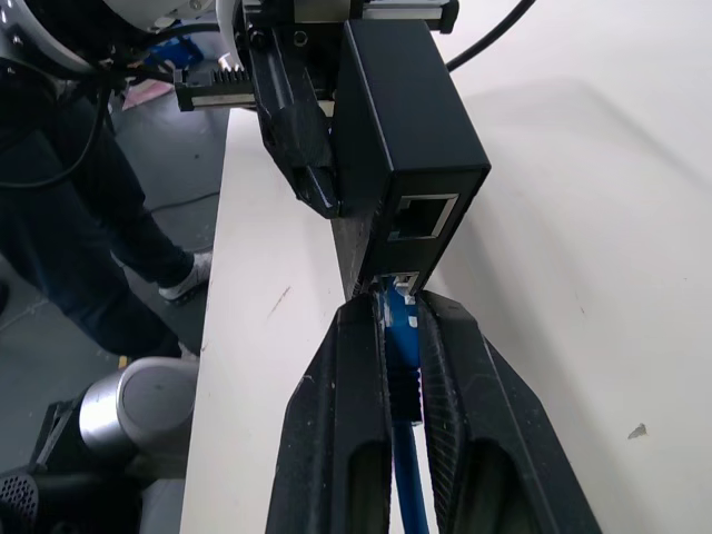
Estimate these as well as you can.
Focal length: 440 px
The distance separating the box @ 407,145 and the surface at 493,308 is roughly 131 millimetres.
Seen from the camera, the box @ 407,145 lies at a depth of 72 millimetres.
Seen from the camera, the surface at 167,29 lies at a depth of 226 millimetres.
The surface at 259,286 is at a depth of 228 millimetres.
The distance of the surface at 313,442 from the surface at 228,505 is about 133 millimetres.
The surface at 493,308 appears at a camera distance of 187 millimetres.
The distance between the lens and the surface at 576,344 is 167 millimetres.
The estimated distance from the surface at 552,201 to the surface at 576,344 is 76 millimetres.
